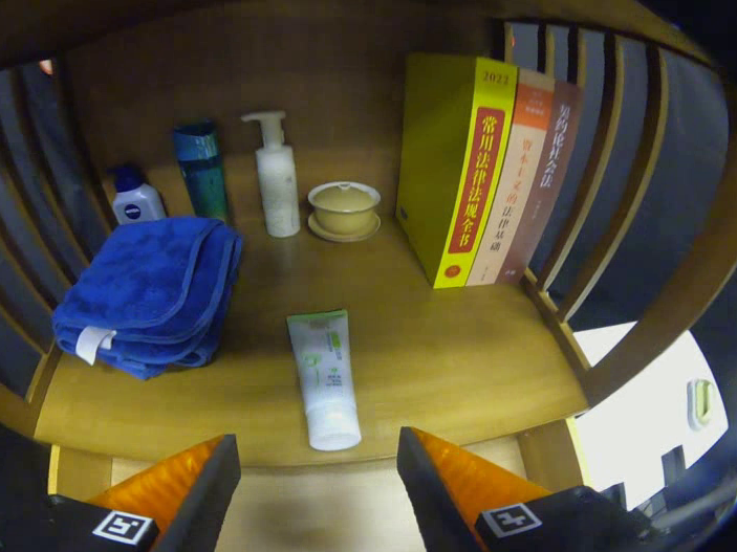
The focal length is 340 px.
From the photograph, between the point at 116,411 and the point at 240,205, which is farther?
the point at 240,205

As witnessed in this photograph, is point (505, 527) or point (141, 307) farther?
point (141, 307)

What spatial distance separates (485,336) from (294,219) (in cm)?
28.4

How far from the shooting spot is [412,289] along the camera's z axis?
39.1 centimetres

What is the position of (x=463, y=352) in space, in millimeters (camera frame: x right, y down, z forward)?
(100, 87, 337)

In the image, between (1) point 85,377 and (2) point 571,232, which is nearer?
(1) point 85,377

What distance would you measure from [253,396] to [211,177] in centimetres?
29.4

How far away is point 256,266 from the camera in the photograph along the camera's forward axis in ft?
1.30

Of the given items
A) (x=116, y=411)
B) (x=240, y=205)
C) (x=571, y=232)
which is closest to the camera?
(x=116, y=411)

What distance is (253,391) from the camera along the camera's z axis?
275 mm

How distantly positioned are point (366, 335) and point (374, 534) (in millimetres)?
272

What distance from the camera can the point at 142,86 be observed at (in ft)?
0.92

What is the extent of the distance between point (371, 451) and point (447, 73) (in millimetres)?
391

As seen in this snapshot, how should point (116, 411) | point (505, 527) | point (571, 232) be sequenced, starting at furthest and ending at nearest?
point (571, 232) → point (116, 411) → point (505, 527)

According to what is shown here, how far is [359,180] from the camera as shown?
0.45 meters

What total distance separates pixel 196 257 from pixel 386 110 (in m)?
0.30

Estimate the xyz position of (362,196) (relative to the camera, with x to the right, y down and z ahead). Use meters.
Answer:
(-0.006, -0.119, 0.437)

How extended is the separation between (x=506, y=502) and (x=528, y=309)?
1.148 feet

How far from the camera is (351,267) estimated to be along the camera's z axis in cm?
40.9

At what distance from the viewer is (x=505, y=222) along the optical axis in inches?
13.37

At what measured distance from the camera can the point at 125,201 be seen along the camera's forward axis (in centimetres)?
35.5

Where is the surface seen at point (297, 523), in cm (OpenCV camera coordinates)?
(-6.9, 31.9, 28.5)

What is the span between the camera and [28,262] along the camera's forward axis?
0.21 metres
